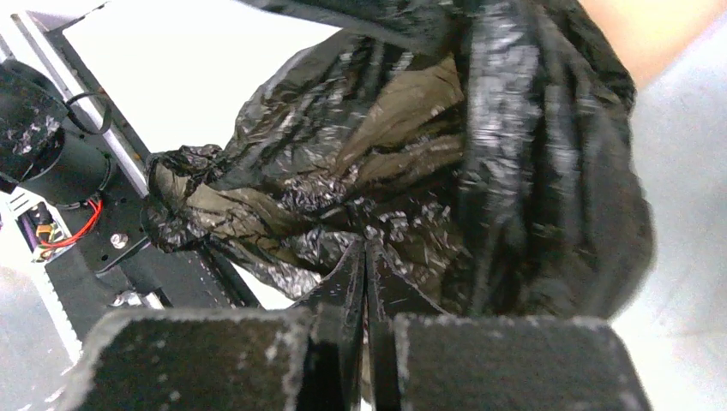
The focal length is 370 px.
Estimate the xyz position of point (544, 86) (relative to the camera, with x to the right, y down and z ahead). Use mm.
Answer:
(59, -39, 121)

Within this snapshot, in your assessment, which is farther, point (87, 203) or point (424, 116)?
point (87, 203)

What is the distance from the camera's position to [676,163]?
1.083 feet

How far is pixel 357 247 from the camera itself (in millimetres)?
133

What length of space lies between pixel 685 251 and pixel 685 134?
0.117 metres

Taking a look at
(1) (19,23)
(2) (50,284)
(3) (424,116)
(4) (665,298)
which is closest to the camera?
(3) (424,116)

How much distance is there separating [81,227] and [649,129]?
0.548 m

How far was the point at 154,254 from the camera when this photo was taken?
13.33 inches

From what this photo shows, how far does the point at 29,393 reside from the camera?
11.88 inches

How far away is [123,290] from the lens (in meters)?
0.326

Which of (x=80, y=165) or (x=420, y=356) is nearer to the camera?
(x=420, y=356)

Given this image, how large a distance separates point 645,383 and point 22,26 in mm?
773

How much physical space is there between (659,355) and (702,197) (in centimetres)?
14.6

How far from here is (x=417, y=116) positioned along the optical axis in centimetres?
15.1

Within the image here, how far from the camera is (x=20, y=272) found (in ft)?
1.133

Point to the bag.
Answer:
[386,154]

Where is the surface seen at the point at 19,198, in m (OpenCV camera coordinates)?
(-0.358, -0.008, 0.377)

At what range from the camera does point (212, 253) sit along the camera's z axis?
0.336 m
